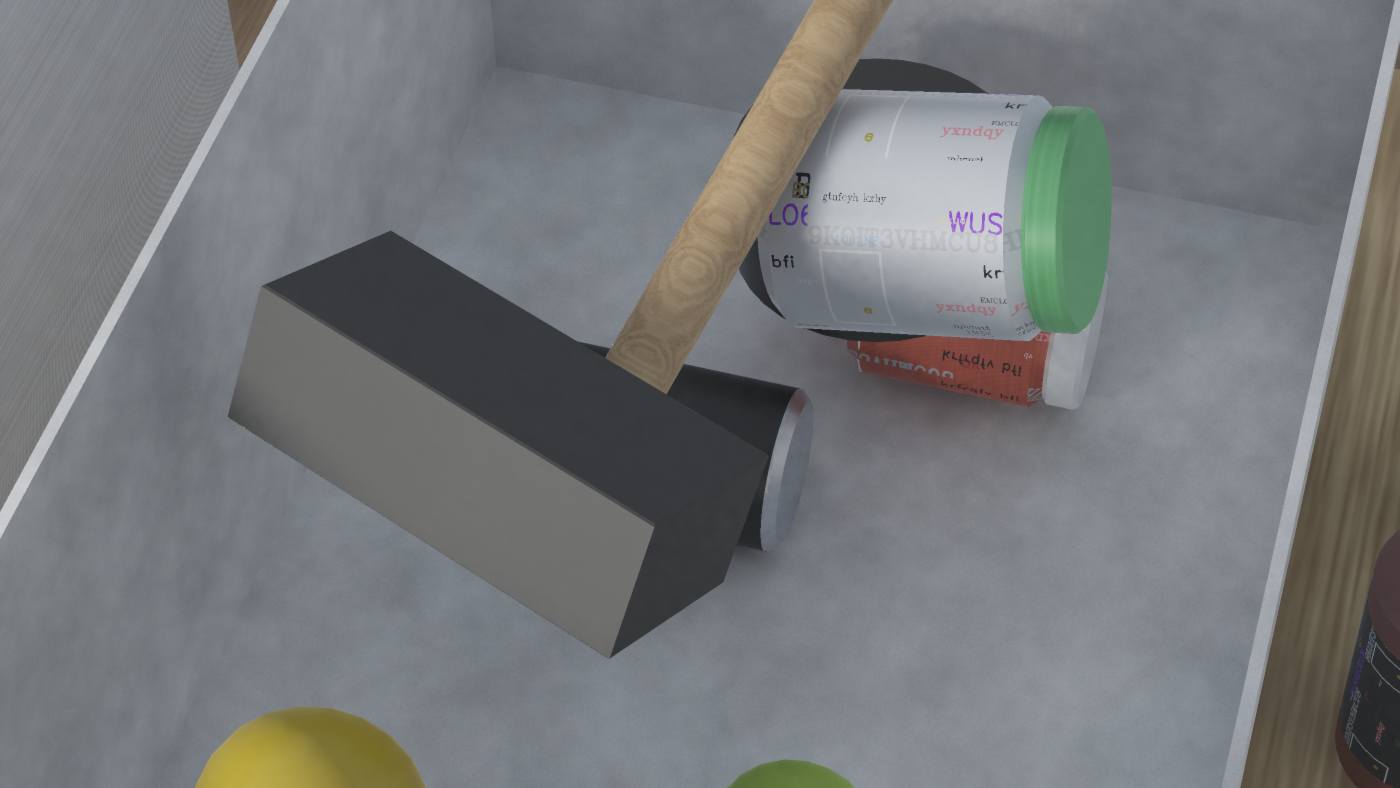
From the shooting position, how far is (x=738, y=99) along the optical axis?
1437 millimetres

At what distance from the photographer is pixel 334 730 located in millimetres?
1011

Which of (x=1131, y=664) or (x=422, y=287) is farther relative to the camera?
(x=1131, y=664)

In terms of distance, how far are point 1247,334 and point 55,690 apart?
53.7 centimetres

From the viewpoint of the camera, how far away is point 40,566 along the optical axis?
1.06m

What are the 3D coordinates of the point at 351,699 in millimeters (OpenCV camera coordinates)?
(-135, 119, 1242)

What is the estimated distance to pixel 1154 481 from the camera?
1.30 meters

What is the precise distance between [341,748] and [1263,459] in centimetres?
46.8

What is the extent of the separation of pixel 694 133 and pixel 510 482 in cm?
42.7

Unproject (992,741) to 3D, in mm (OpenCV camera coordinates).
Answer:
(112, 133, 1225)

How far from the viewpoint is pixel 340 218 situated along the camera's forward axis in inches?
50.81

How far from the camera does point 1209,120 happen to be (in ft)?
4.48

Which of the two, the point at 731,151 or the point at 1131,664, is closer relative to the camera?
the point at 731,151

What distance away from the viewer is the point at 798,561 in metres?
1.28

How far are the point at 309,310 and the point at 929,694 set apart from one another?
315 millimetres

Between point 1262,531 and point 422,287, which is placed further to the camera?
point 1262,531

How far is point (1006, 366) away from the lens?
1.29 meters
